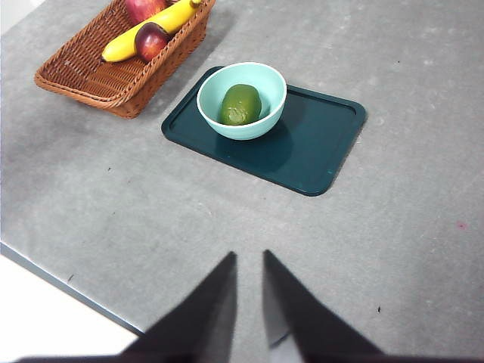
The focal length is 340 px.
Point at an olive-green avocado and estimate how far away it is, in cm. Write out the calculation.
Location: (240, 104)
Opposite edges: (222, 102), (261, 109)
Size in the image = √((261 − 222)² + (109 − 102)²) = 40 px
Actual size ≈ 5.5 cm
Distance from the camera = focal length × actual size ÷ size in the image = 340 × 5.5 ÷ 40 = 46.8 cm
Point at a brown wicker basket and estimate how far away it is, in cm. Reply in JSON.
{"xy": [98, 75], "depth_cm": 59.8}
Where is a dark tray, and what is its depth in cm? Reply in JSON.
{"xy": [310, 147], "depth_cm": 45.4}
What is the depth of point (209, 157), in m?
0.475
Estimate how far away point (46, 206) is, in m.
0.470
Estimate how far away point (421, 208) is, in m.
0.388
